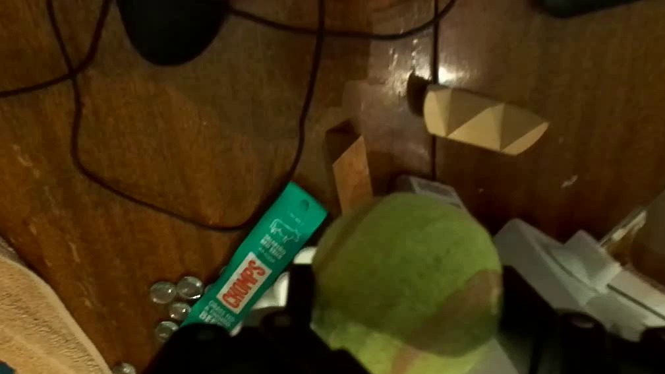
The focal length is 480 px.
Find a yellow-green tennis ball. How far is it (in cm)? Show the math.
Position in the image: (404, 276)
Endpoints: (329, 227), (488, 344)
Apparent size = √((488 - 329)² + (344 - 227)²) = 197 px
Actual size ≈ 5.9 cm
Depth = focal length · actual size / apparent size = 480 · 5.9 / 197 = 14.4 cm
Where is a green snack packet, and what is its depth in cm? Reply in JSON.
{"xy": [256, 264], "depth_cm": 32.7}
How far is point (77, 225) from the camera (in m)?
0.333
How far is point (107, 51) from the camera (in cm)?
27.7
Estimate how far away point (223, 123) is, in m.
0.298
